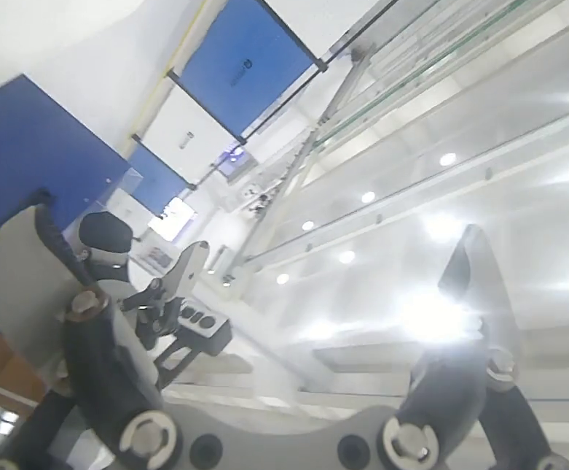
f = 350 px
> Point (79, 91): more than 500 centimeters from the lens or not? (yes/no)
no
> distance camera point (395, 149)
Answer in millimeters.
5641 millimeters
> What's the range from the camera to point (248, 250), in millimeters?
6675 millimeters
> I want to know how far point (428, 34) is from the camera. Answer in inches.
190.5 inches
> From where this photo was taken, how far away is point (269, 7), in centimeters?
286.5 centimeters
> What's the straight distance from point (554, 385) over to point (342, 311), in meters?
2.835 meters
